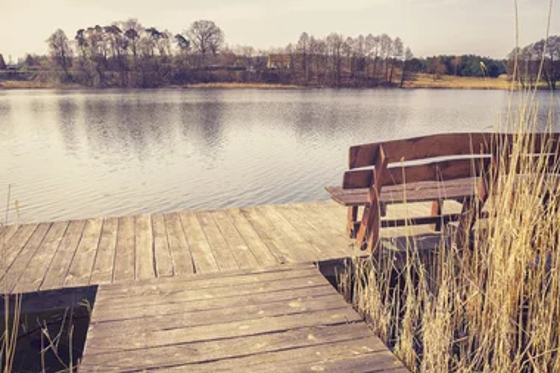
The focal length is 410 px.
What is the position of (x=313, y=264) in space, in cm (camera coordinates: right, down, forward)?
(28, 67, 353)

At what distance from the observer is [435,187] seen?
3.99 meters

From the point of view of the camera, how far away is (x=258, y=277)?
10.5 feet

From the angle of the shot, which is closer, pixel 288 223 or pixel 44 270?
pixel 44 270

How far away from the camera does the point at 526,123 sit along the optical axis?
8.41 feet

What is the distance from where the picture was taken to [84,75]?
47.1 meters

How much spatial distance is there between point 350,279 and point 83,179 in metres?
7.54

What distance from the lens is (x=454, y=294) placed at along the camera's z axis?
3.00 meters

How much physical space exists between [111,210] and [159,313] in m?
5.07

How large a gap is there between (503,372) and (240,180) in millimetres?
7467

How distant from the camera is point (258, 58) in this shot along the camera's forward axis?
186 ft

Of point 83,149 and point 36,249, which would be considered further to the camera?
point 83,149

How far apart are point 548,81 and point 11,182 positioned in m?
9.82

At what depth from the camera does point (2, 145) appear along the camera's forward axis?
1309cm

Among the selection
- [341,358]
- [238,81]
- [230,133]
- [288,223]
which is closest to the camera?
[341,358]

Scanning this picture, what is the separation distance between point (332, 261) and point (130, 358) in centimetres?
201

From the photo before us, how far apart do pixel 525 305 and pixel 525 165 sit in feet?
3.01

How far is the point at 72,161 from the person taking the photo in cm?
1085

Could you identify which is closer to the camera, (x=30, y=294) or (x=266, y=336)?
(x=266, y=336)

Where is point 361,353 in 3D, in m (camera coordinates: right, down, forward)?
(0.44, 0.91, 2.26)

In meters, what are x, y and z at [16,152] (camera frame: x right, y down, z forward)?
(-8.11, -1.05, 12.01)

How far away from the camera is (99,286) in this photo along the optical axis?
3.01 m

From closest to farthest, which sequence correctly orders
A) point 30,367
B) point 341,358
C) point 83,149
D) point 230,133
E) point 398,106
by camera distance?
1. point 341,358
2. point 30,367
3. point 83,149
4. point 230,133
5. point 398,106
